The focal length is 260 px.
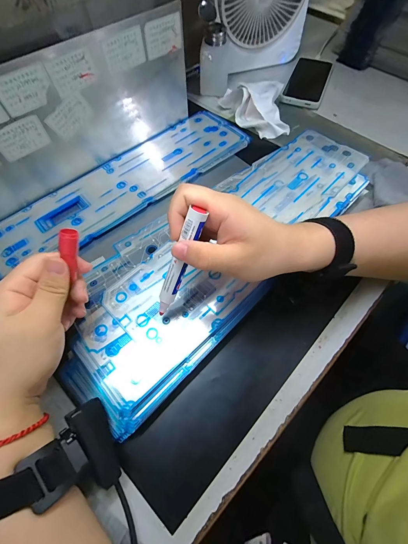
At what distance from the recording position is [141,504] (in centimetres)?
24.0

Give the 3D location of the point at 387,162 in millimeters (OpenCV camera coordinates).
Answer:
(301, -179, 429)

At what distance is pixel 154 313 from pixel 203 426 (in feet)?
0.413

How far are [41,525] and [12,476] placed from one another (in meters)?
0.036

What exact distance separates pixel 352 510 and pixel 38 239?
511mm

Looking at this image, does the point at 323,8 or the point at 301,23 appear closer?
the point at 301,23

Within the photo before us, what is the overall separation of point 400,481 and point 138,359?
11.66 inches

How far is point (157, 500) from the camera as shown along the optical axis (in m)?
0.243

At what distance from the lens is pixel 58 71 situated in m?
0.310

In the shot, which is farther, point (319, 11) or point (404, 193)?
point (319, 11)

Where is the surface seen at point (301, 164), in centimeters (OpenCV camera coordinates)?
(14.4, -15.9, 38.9)

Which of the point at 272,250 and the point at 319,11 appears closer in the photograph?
the point at 272,250

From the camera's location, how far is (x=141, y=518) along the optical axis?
0.770ft

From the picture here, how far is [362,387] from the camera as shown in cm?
48.1

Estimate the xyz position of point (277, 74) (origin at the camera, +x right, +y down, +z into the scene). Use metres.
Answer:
(0.170, -0.456, 0.607)

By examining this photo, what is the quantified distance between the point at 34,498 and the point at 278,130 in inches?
21.85

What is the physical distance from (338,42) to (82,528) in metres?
0.896

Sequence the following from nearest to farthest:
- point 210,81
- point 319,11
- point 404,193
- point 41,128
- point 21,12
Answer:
point 21,12, point 41,128, point 404,193, point 210,81, point 319,11

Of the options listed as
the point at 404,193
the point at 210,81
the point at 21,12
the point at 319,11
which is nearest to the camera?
the point at 21,12

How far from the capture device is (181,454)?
25.8 centimetres

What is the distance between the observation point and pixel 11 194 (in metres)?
0.395

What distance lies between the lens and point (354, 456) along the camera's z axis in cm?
33.2

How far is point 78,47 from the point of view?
1.009ft
